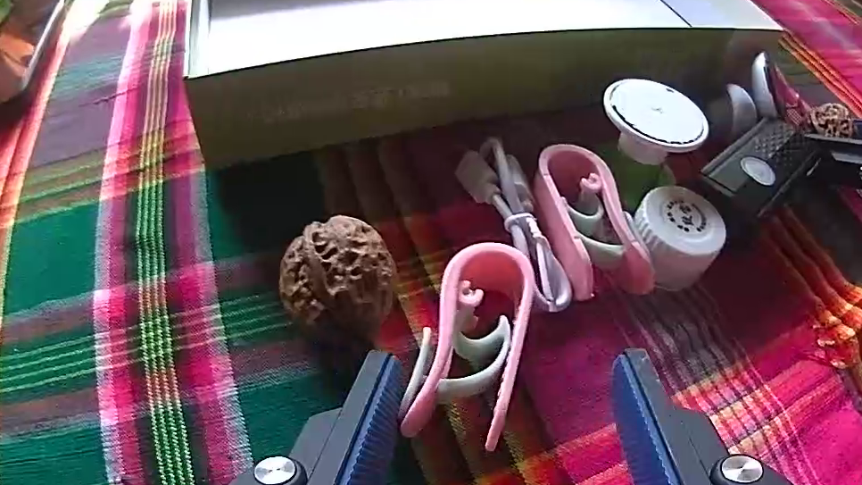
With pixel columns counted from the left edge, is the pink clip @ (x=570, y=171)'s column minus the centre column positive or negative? Positive
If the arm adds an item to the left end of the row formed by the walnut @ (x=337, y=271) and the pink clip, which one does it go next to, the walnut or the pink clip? The walnut
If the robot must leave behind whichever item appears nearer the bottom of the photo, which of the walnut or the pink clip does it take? The pink clip
